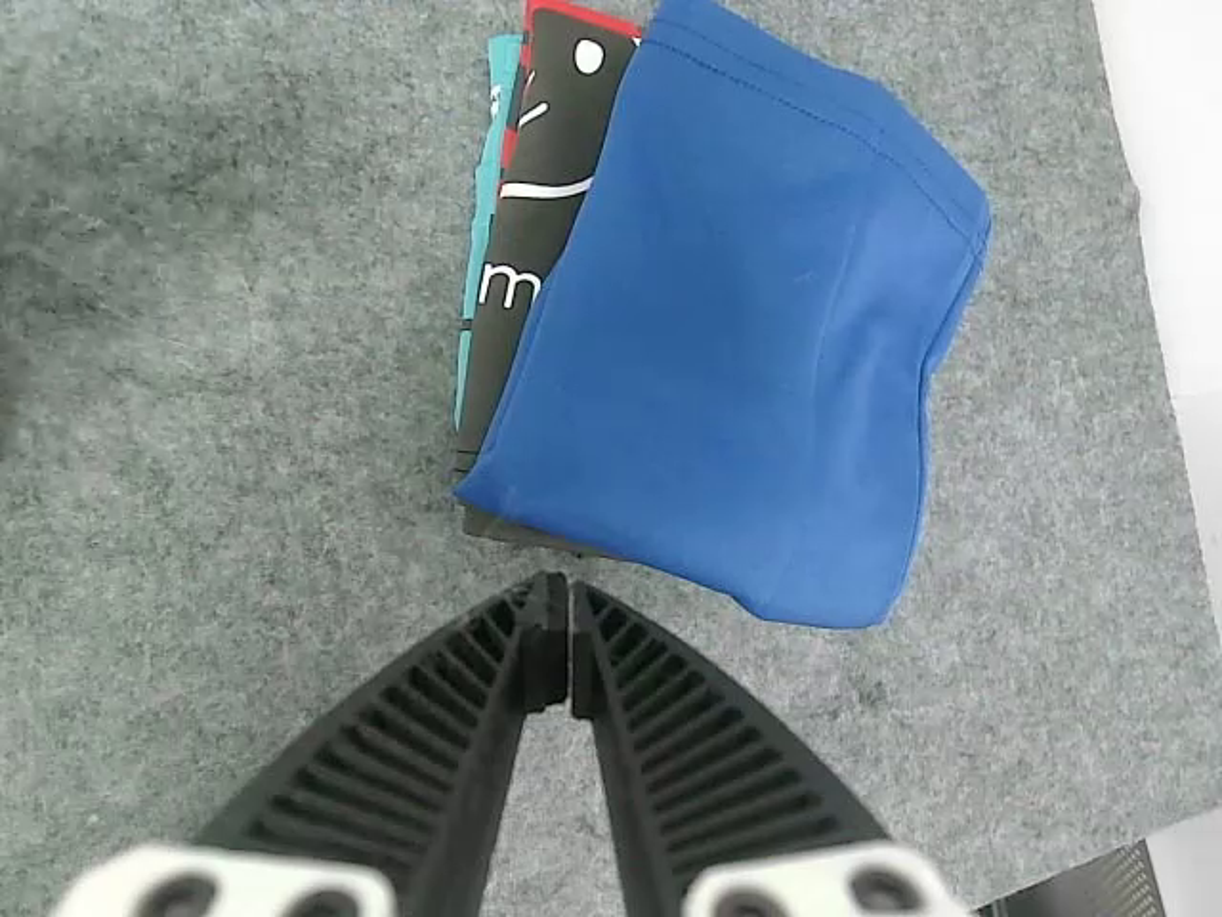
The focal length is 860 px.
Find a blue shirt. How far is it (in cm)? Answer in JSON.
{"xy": [764, 325], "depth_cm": 26.8}
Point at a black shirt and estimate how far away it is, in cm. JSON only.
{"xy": [556, 134], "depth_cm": 27.8}
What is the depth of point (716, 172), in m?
0.266
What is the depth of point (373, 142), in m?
0.310
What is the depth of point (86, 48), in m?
0.282
